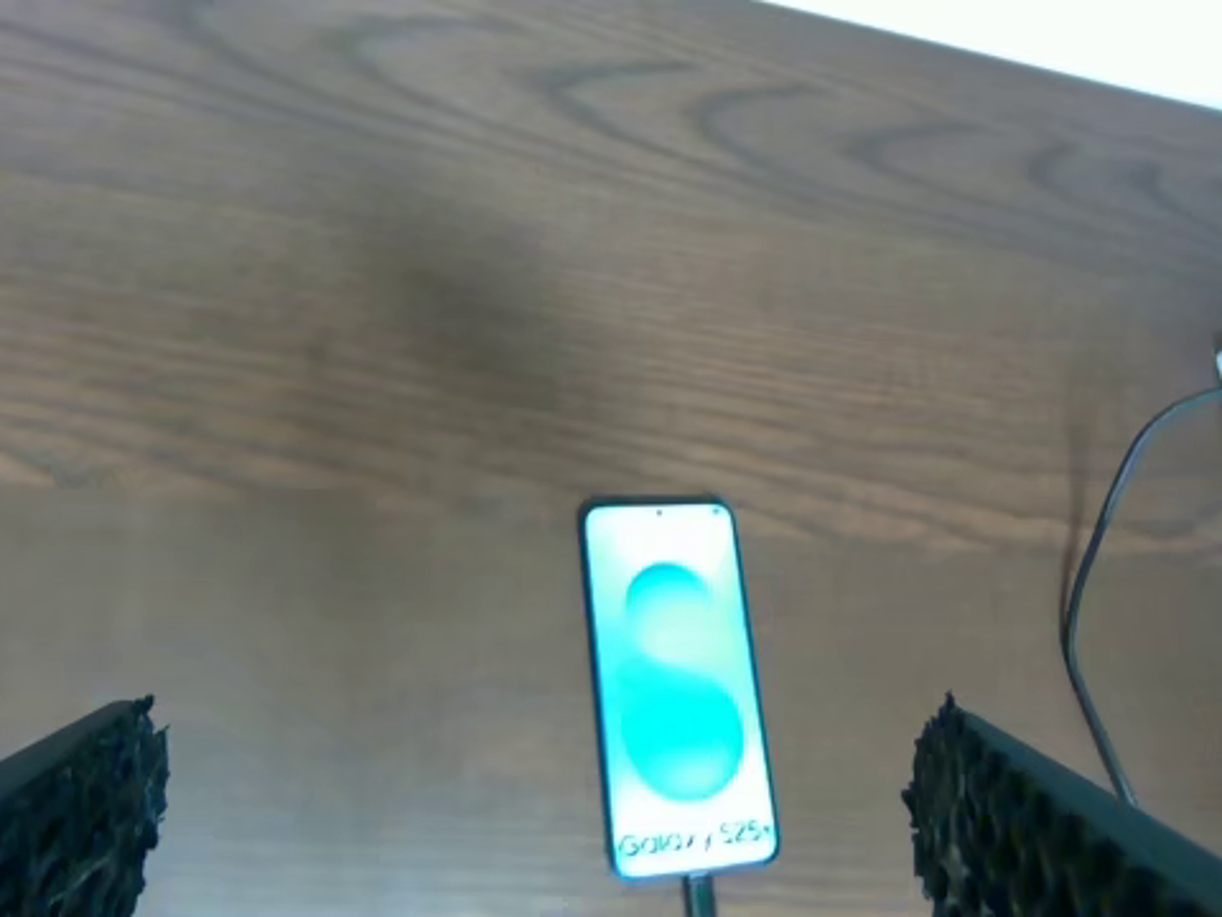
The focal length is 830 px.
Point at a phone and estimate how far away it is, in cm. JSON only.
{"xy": [688, 803], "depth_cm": 34.6}
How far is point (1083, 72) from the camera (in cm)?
58.6
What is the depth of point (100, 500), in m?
0.33
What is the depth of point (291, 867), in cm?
30.9
